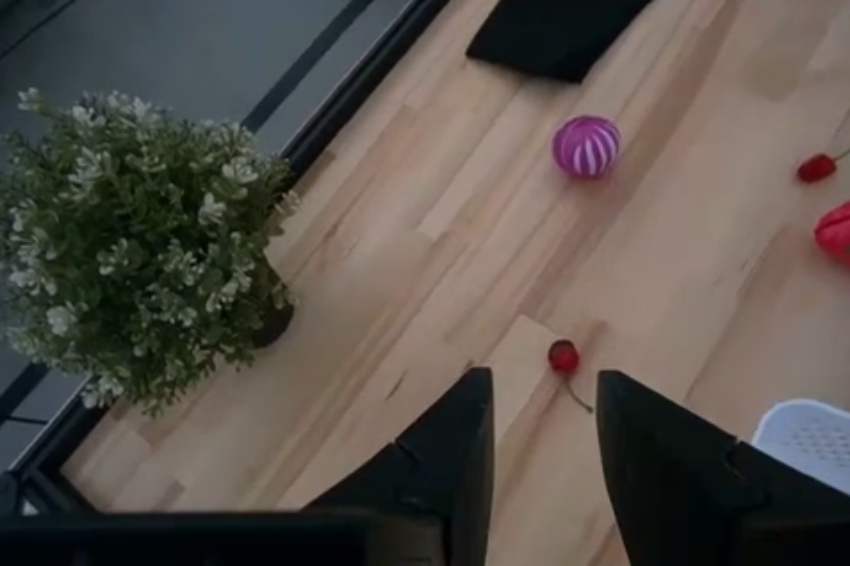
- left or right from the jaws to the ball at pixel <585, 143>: Right.
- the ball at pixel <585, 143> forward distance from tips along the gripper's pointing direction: 362 millimeters.
